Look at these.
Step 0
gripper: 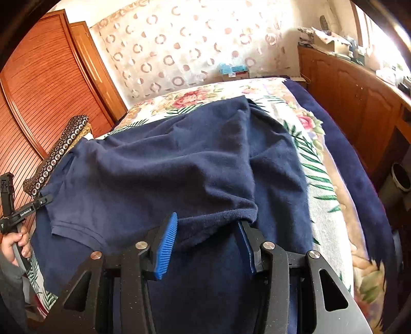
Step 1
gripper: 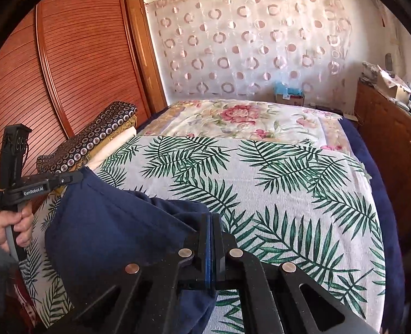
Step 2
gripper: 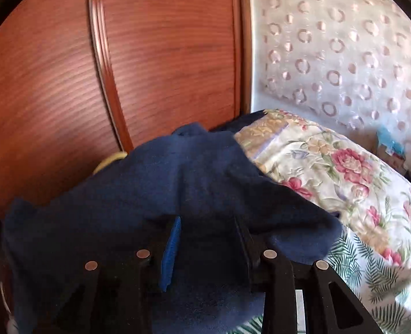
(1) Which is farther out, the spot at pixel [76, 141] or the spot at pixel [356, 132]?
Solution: The more distant is the spot at pixel [356, 132].
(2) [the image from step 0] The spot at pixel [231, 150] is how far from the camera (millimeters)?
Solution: I'd estimate 162mm.
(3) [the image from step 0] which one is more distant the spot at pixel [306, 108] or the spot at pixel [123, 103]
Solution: The spot at pixel [123, 103] is more distant.
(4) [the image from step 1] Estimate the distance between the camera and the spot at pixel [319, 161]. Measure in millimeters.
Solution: The camera is 352mm from the spot at pixel [319, 161].
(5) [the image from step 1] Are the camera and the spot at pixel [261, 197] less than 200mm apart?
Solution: nope
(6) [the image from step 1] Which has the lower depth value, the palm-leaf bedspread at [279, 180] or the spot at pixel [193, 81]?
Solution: The palm-leaf bedspread at [279, 180], it seems.
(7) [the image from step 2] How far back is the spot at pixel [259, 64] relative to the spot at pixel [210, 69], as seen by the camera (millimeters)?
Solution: 855mm behind.
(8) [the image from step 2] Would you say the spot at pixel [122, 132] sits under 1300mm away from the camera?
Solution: yep
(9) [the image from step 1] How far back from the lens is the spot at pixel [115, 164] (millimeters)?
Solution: That's 427mm.
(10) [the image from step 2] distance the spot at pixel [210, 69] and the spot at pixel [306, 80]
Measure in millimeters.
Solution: About 1115mm.
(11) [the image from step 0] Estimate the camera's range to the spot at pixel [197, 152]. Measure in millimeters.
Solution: Looks like 159mm.
